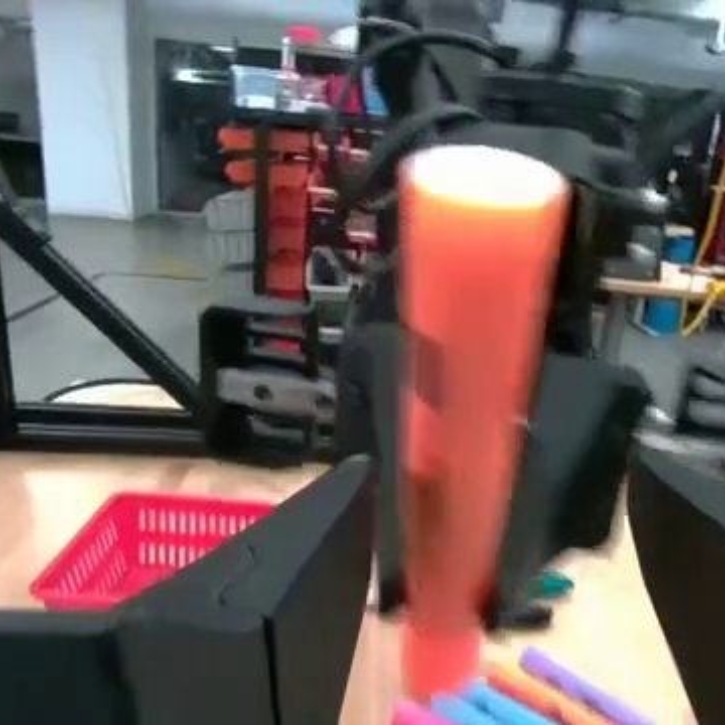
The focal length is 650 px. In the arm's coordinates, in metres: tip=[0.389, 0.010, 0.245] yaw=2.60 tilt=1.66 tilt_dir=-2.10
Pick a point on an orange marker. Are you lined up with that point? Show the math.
Orange marker: pixel (482, 194)
Spot straight below the gripper: (499, 476)
Gap right in the image ~ -0.007 m
Gap up in the image ~ -0.015 m (as if seen from straight overhead; perspective puts the point's pixel above the landing spot)
Image right, in the arm's axes = (cos(yaw), sin(yaw)) = (cos(2.60), sin(2.60)) = (-0.857, 0.516)
Image up, in the arm's axes = (-sin(yaw), cos(yaw)) = (-0.516, -0.857)
Move = gap right * image right + gap up * image up = -0.007 * (-0.857, 0.516) + (-0.015) * (-0.516, -0.857) = (0.014, 0.009) m
New position = tip + move = (0.389, 0.010) + (0.014, 0.009) = (0.403, 0.019) m
Distance to move = sqrt(0.014**2 + 0.009**2) = 0.017 m
Lined up (within 0.02 m)? 0.017 < 0.02, so yes
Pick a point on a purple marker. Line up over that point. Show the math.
Purple marker: pixel (540, 665)
Spot straight below the gripper: (499, 476)
Gap right in the image ~ 0.070 m
Gap up in the image ~ 0.230 m (as if seen from straight overhead; perspective puts the point's pixel below the landing spot)
Image right, in the arm's axes = (cos(yaw), sin(yaw)) = (cos(2.60), sin(2.60)) = (-0.857, 0.516)
Image up, in the arm's axes = (-sin(yaw), cos(yaw)) = (-0.516, -0.857)
Move = gap right * image right + gap up * image up = 0.070 * (-0.857, 0.516) + 0.230 * (-0.516, -0.857) = (-0.179, -0.161) m
New position = tip + move = (0.389, 0.010) + (-0.179, -0.161) = (0.210, -0.151) m
Distance to move = sqrt((-0.179)**2 + (-0.161)**2) = 0.241 m
Lined up before moving (within 0.02 m)? 0.241 >= 0.02, so no
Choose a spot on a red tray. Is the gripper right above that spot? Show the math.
Red tray: pixel (152, 532)
Spot straight below the gripper: (499, 476)
Gap right in the image ~ -0.194 m
Gap up in the image ~ 0.303 m (as if seen from straight overhead; perspective puts the point's pixel below the landing spot)
Image right, in the arm's axes = (cos(yaw), sin(yaw)) = (cos(2.60), sin(2.60)) = (-0.857, 0.516)
Image up, in the arm's axes = (-sin(yaw), cos(yaw)) = (-0.516, -0.857)
Move = gap right * image right + gap up * image up = -0.194 * (-0.857, 0.516) + 0.303 * (-0.516, -0.857) = (0.010, -0.360) m
New position = tip + move = (0.389, 0.010) + (0.010, -0.360) = (0.399, -0.350) m
Distance to move = sqrt(0.010**2 + (-0.360)**2) = 0.360 m
Lined up (within 0.02 m)? 0.360 >= 0.02, so no
